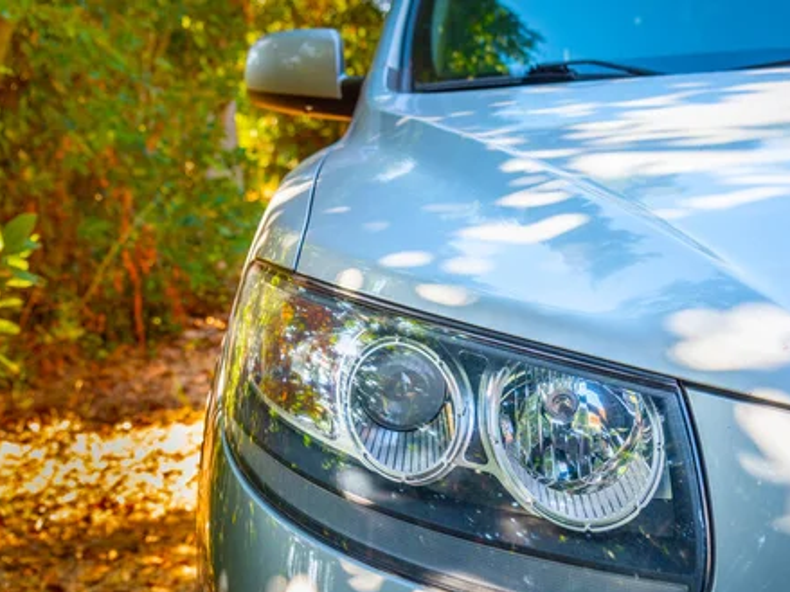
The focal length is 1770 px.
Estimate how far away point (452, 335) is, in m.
1.852
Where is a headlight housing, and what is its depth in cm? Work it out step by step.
Position in the image: (468, 456)
Opposite edges: (227, 355), (706, 560)
Size in the image = sqrt((706 - 227)**2 + (560 - 355)**2) = 521 px
Actual size ~ 53.6 cm
Depth = focal length * actual size / size in the image = 1770 * 53.6 / 521 = 182.1 cm
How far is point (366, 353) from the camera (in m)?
1.885
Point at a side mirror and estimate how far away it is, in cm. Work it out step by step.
Position in the image: (301, 74)
Opposite edges: (247, 58), (359, 92)
Size in the image = sqrt((359 - 247)**2 + (92 - 58)**2) = 117 px
Actual size ~ 21.5 cm
Depth = focal length * actual size / size in the image = 1770 * 21.5 / 117 = 325.3 cm
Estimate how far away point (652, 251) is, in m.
1.883
